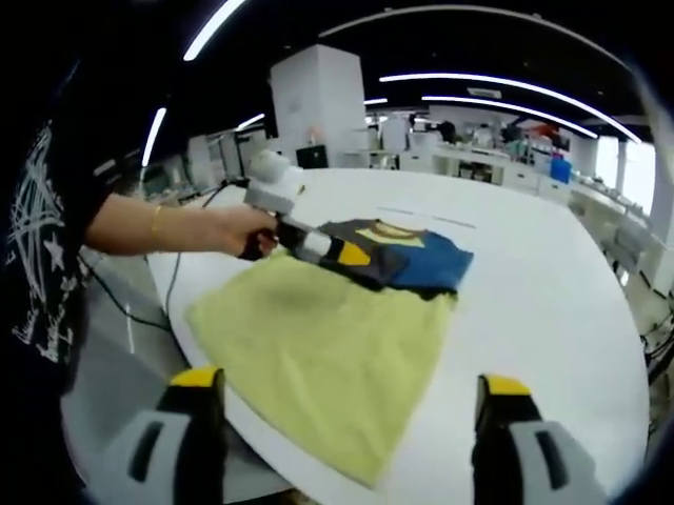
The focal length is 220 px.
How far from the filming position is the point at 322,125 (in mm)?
2394

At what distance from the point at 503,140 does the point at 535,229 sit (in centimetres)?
526.1

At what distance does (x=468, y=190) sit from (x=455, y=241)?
446 millimetres

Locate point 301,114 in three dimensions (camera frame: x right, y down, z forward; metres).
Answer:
(-0.617, -2.166, 2.427)

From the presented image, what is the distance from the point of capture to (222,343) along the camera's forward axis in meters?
0.26

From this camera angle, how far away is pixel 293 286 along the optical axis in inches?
13.53

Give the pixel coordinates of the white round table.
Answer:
(548, 305)

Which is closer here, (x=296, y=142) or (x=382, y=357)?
(x=382, y=357)

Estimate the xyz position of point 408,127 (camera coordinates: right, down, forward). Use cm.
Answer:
(69.0, -162.9, 204.8)

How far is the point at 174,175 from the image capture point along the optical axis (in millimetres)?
3587

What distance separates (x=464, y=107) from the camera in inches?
151.32

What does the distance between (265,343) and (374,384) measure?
143 millimetres

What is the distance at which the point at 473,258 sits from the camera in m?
0.35

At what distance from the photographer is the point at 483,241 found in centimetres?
39.5

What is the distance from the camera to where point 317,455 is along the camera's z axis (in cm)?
14.4

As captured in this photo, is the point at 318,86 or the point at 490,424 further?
the point at 318,86

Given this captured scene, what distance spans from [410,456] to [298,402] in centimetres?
11.9

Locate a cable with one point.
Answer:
(169, 296)
